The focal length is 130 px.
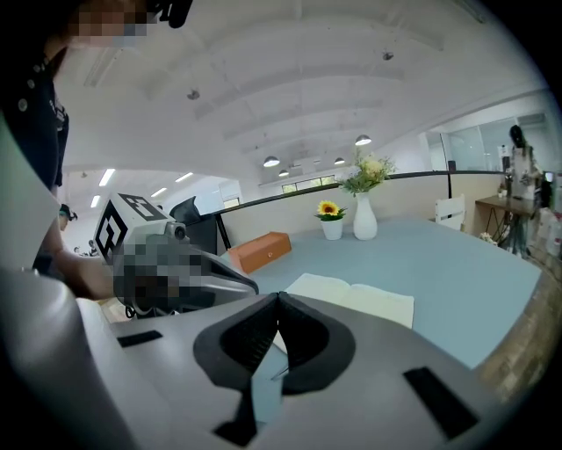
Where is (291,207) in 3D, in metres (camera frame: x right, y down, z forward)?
(0.070, -0.121, 0.788)

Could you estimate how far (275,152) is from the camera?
449.8cm

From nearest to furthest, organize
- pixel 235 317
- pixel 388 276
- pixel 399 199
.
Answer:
pixel 235 317 → pixel 388 276 → pixel 399 199

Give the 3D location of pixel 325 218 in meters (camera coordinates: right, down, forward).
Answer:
(0.202, -0.043, 0.577)

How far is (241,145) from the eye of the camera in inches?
152.30

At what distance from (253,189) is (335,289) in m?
5.406

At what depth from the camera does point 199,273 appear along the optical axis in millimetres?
117

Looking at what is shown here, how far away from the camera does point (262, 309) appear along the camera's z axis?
79 millimetres

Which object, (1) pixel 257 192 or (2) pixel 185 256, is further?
(1) pixel 257 192

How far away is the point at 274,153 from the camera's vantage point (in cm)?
453.0

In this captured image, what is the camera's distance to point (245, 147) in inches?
156.20

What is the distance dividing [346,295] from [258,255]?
12.97 inches

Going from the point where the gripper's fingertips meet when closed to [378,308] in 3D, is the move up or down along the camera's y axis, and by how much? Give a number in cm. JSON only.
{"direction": "down", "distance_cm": 10.6}

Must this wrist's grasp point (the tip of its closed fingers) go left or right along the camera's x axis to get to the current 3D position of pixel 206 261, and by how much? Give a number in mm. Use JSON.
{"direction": "left", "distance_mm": 84}

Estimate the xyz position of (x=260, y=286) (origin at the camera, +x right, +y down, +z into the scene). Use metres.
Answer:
(-0.060, 0.177, 0.377)

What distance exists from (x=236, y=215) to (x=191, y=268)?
771 millimetres

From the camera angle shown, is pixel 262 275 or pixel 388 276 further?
pixel 262 275

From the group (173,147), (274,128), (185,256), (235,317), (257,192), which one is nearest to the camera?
(235,317)

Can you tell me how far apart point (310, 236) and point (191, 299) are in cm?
65.3

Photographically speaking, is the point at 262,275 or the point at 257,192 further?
the point at 257,192

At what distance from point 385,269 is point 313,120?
4714 mm

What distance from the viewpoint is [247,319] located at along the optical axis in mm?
65

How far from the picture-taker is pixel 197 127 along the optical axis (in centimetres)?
250.6

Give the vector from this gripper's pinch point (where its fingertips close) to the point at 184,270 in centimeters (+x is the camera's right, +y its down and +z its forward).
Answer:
(-8.9, -1.1, 0.7)

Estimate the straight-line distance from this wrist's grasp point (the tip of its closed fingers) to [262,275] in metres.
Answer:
0.353

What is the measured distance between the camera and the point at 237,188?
16.337ft

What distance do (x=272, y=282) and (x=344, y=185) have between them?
45.6 cm
